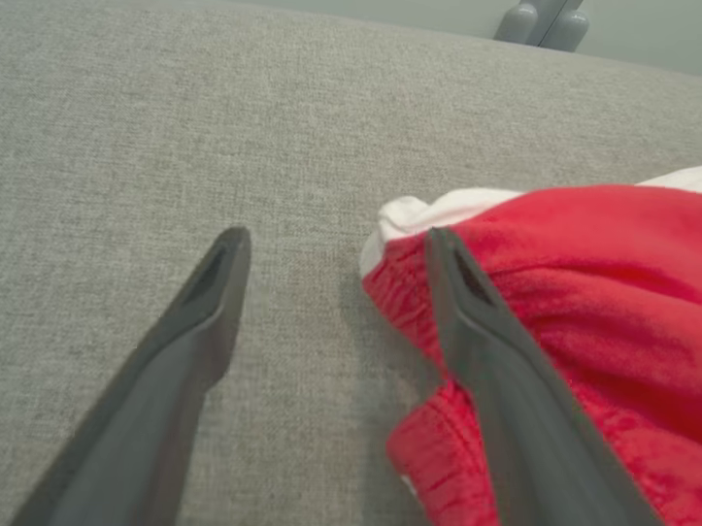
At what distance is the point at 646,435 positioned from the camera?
4.34 inches

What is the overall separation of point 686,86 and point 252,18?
255 mm

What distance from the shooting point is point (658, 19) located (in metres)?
0.57

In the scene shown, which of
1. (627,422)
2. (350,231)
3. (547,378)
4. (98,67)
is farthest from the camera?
(98,67)

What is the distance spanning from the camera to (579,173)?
19.9 cm

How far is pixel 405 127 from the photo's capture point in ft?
0.63

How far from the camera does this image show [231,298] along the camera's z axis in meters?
0.09

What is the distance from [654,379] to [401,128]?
4.89 inches

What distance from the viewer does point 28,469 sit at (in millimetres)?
105

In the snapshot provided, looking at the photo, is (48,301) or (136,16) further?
(136,16)

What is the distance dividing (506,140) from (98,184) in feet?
0.52

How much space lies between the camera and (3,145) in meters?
0.15

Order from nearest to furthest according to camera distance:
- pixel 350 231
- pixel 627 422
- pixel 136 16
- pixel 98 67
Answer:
pixel 627 422
pixel 350 231
pixel 98 67
pixel 136 16

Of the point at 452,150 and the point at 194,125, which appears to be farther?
the point at 452,150

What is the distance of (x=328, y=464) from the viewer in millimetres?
120

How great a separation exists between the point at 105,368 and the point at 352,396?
0.06 metres

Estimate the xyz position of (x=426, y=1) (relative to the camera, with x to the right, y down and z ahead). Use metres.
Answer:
(0.089, -0.306, 0.532)

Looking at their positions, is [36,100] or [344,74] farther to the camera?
[344,74]

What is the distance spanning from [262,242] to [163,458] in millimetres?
88

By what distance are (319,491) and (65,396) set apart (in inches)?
2.59

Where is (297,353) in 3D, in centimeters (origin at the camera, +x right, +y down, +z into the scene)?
(-1.5, 2.5, 13.2)

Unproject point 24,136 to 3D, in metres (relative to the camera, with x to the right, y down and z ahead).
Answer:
(-0.111, -0.043, 0.150)

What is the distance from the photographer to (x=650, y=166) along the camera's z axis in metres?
0.21
